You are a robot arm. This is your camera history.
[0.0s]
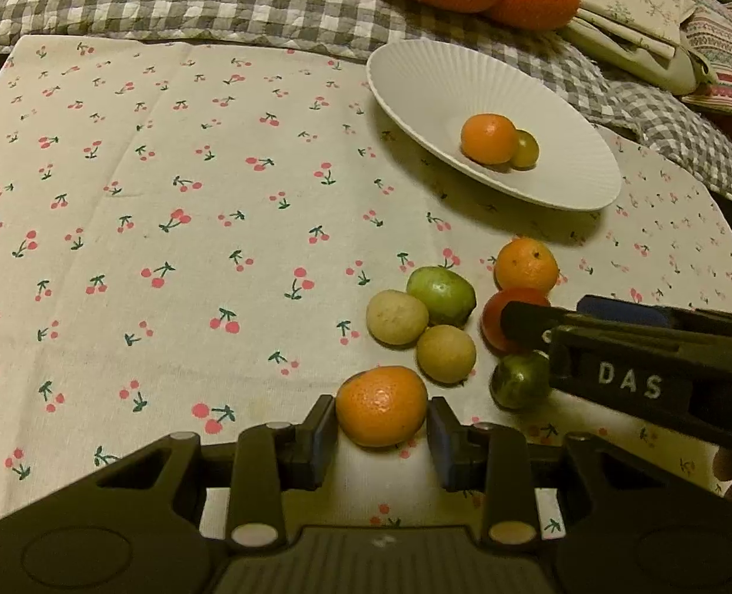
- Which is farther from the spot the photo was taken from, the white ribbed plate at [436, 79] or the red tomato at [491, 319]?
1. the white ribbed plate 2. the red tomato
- 1. the white ribbed plate
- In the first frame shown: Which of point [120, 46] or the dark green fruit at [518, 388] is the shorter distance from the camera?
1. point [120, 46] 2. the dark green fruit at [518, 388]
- 2. the dark green fruit at [518, 388]
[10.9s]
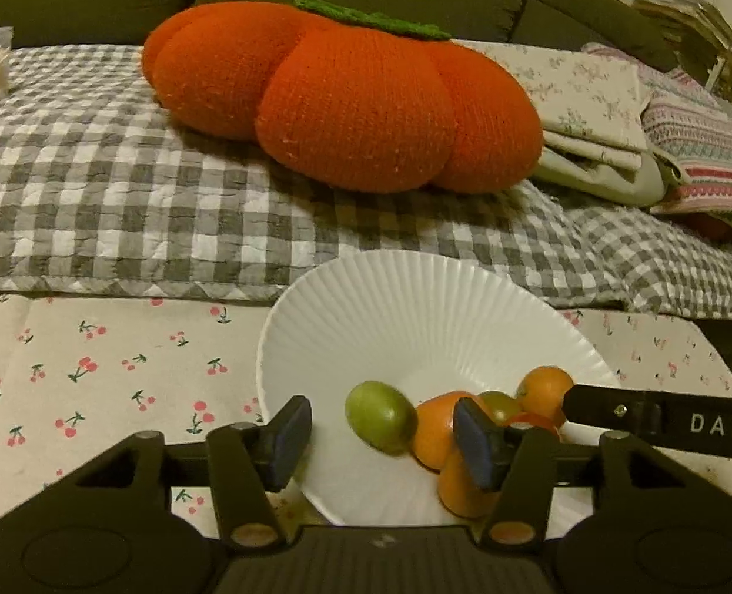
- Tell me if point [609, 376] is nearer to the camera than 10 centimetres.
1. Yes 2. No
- 2. No
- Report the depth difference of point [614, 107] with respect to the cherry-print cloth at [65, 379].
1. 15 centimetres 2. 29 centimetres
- 2. 29 centimetres
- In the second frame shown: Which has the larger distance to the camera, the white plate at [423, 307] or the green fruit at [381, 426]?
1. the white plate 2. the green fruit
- 1. the white plate
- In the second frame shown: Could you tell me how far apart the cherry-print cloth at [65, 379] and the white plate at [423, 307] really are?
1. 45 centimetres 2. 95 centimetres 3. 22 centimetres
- 3. 22 centimetres
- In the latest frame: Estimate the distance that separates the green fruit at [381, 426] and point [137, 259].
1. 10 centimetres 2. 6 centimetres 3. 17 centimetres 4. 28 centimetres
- 3. 17 centimetres
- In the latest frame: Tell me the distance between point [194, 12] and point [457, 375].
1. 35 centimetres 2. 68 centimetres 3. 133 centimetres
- 1. 35 centimetres
